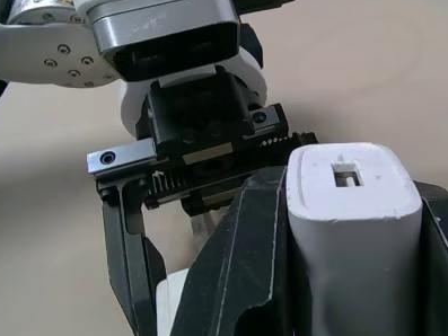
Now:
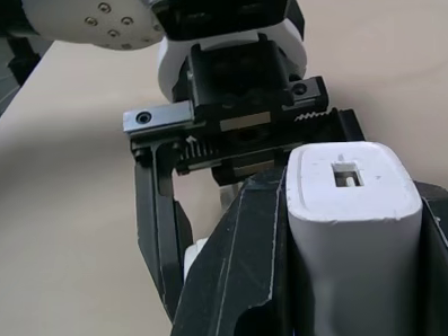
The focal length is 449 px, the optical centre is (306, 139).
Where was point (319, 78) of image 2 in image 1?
[278, 105]
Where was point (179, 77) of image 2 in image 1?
[142, 113]
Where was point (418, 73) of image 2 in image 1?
[378, 85]
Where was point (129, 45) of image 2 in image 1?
[91, 83]
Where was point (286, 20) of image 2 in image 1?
[241, 52]
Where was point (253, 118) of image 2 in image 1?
[215, 150]
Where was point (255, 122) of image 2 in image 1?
[218, 153]
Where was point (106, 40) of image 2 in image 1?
[67, 79]
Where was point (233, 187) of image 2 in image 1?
[204, 216]
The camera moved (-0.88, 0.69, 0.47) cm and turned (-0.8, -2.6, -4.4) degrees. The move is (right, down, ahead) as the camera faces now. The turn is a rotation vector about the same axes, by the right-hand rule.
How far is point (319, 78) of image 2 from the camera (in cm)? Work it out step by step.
Match in image 1: (278, 105)
Lens distortion: small
Without the rotation = (278, 105) rotated by (0.8, 2.6, 4.4) degrees = (301, 97)
Parallax in y = 97 - 78 = 19 px
Pixels from centre = 97 - 139 = -42 px
Depth = (focal length × move down - pixels from centre × move ahead) / parallax = (449 × 0.69 - (-42) × 0.47) / 19 = (309.81 - (-19.74)) / 19 = 329.55 / 19 = 17.3 cm
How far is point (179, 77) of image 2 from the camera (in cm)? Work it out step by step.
Match in image 1: (142, 113)
Lens distortion: small
Without the rotation = (142, 113) rotated by (0.8, 2.6, 4.4) degrees = (167, 96)
Parallax in y = 96 - 77 = 19 px
Pixels from centre = 96 - 139 = -43 px
Depth = (focal length × move down - pixels from centre × move ahead) / parallax = (449 × 0.69 - (-43) × 0.47) / 19 = (309.81 - (-20.21)) / 19 = 330.02 / 19 = 17.4 cm
